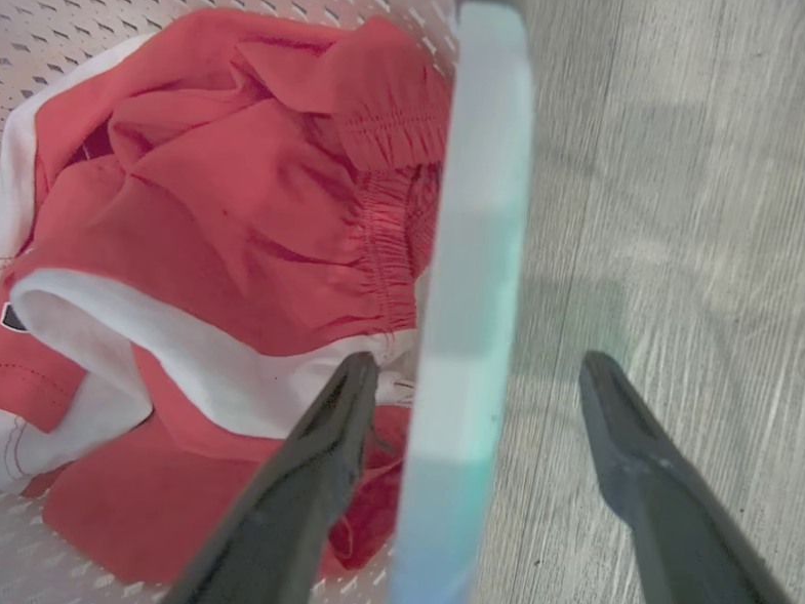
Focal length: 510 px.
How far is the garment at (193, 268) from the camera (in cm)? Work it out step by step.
Actual size ~ 20.0 cm
Edges: (153, 580), (227, 10)
Size in pixels = sqrt((227 - 153)**2 + (580 - 10)**2) = 575 px
Distance = focal length * actual size / size in pixels = 510 * 20.0 / 575 = 17.7 cm
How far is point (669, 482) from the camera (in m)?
0.076
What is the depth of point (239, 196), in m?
0.171
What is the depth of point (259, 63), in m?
0.170
